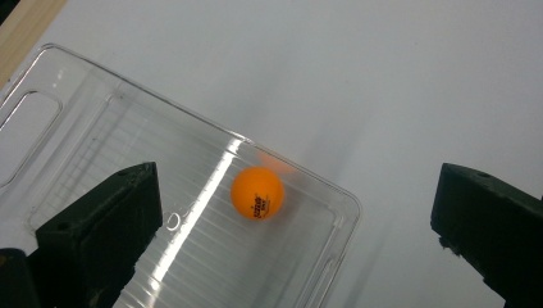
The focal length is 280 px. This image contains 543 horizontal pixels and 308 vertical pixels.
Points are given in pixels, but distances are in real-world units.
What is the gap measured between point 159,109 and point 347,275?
0.747 feet

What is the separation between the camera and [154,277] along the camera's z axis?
0.774 ft

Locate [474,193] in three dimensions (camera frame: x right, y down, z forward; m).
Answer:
(0.054, 0.010, 0.074)

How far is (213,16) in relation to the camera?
29.4 cm

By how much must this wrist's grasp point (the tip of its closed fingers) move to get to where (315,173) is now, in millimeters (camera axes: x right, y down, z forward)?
(28, 9, 126)

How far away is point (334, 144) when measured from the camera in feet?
0.801

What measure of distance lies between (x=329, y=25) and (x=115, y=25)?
0.235 meters

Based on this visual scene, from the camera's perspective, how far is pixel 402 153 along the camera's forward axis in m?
0.234

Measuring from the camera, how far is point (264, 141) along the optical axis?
0.831 feet

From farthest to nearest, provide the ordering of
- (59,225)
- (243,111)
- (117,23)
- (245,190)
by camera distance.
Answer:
(117,23) > (243,111) > (245,190) > (59,225)

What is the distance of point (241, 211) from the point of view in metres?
0.204

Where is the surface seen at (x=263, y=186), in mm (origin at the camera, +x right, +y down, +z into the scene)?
(-6, 23, 197)

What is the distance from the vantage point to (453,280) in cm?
20.7

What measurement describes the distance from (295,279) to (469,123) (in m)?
0.194

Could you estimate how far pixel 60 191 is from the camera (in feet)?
0.881

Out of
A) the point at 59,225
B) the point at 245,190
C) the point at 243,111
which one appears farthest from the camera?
the point at 243,111

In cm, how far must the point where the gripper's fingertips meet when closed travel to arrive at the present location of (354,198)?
13.2

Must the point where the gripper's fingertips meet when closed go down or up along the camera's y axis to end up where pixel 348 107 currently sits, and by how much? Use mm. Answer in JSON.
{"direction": "up", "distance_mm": 50}

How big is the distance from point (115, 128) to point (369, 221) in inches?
9.96

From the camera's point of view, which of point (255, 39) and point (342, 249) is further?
point (255, 39)

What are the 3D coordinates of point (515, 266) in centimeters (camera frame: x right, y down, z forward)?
(5.6, 2.6, 6.4)

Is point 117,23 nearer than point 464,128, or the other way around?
point 464,128

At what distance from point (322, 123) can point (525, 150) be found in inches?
6.43

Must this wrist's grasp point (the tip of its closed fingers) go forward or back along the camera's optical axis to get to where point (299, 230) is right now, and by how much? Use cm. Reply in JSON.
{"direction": "forward", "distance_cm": 11.6}

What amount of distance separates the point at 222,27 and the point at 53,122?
0.667ft

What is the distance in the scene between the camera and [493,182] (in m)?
0.073

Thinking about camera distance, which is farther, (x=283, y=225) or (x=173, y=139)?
(x=173, y=139)
